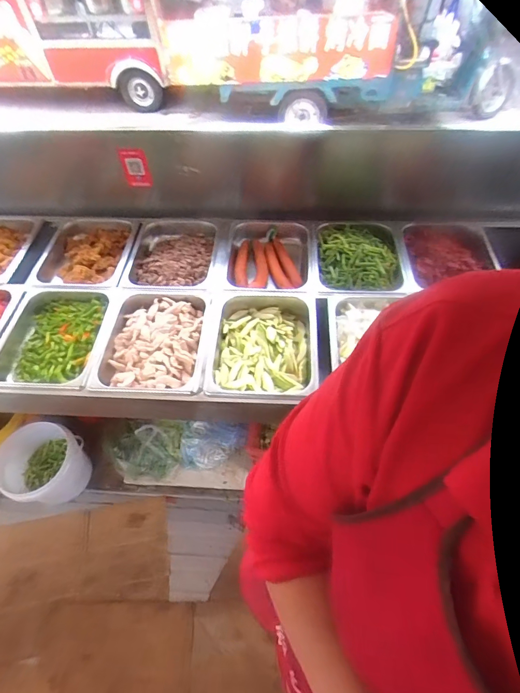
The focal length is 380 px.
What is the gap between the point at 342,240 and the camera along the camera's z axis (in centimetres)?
115.7

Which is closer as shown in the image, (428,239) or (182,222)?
(428,239)

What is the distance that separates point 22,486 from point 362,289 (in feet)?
4.52

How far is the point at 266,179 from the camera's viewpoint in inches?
48.73

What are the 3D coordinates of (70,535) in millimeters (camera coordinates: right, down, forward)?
(-676, 674, 1356)

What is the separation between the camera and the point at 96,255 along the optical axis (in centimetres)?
120.6

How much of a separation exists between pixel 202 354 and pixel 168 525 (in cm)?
75.7

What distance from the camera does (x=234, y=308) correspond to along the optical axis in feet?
3.54

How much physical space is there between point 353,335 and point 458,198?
735 millimetres

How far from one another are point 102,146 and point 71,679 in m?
1.59

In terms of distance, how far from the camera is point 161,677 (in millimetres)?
1119

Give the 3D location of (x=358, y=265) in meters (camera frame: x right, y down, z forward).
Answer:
(0.281, -0.232, 1.086)

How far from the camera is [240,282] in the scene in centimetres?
113.8

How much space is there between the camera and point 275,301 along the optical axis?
3.506ft

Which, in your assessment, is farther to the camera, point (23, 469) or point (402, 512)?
point (23, 469)

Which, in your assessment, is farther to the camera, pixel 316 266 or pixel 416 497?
pixel 316 266

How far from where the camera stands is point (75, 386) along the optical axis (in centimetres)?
89.5

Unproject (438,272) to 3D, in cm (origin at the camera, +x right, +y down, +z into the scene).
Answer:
(52.3, -21.7, 111.1)

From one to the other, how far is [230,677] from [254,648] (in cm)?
10.2

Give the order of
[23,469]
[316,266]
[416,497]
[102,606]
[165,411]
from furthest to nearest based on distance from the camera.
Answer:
[23,469], [102,606], [316,266], [165,411], [416,497]

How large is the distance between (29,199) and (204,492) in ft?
4.16

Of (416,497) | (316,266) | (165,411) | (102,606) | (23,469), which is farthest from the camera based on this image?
(23,469)

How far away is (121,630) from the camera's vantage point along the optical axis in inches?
46.65
